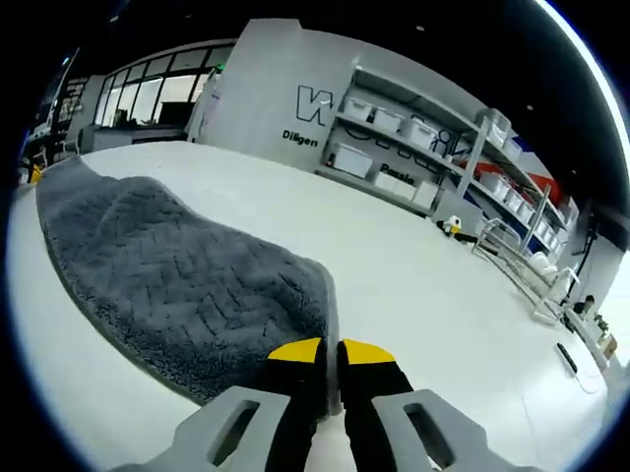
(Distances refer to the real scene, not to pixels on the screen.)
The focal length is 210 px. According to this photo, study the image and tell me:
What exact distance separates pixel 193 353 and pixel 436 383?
0.175 meters

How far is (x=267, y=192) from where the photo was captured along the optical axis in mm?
419

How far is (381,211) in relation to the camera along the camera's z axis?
2.129 feet

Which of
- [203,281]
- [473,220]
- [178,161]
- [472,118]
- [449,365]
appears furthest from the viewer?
[472,118]

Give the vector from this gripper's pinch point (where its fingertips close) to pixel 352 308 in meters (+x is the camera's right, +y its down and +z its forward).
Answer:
(0.013, 0.003, 0.059)

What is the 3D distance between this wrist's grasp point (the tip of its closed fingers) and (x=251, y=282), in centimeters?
7.0

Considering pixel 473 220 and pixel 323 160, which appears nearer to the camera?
pixel 473 220

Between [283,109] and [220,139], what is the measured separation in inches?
35.50

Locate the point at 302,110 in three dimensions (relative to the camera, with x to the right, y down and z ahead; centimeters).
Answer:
(-29.3, -164.4, 214.8)

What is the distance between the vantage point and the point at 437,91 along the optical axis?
1.857m

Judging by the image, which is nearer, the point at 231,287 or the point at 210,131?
the point at 231,287

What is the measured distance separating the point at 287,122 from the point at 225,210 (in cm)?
245.0

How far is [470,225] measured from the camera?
168.2 centimetres

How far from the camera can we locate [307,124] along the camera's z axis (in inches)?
87.45

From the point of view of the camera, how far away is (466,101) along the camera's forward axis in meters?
1.829

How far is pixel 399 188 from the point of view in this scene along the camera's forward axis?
2.056m

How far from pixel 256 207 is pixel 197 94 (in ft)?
12.732

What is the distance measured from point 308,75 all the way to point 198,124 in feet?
4.801

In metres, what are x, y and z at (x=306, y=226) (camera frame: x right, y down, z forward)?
(-0.031, -0.029, 0.325)

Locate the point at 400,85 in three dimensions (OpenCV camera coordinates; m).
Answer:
(0.710, -1.555, 1.483)

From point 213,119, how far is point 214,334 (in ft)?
9.557

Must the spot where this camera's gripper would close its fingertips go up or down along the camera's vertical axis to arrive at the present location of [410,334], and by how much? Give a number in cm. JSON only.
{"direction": "down", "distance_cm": 3.1}

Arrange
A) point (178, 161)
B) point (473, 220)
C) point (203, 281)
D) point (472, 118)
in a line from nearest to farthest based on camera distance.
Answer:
point (203, 281) < point (178, 161) < point (473, 220) < point (472, 118)

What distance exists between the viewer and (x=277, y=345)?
0.107 m

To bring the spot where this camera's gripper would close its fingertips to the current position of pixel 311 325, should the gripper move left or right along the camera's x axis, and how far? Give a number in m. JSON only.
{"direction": "left", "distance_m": 0.021}

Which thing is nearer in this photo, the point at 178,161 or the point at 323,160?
the point at 178,161

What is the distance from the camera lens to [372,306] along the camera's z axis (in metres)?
0.199
